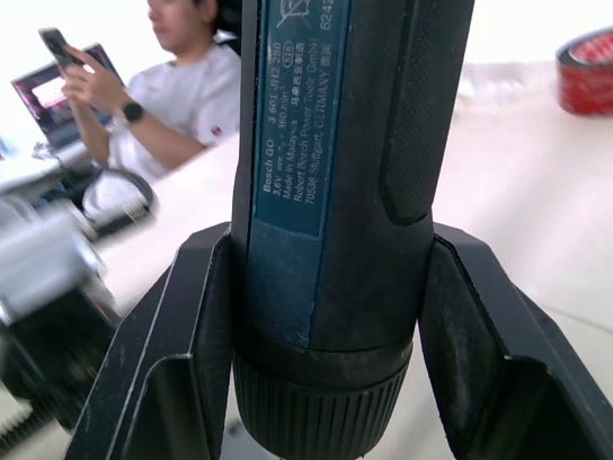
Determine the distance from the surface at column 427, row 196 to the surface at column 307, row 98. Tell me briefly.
approx 2.6 cm

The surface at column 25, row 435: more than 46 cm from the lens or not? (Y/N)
N

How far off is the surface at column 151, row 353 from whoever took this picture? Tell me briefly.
Close to 5.9 cm.

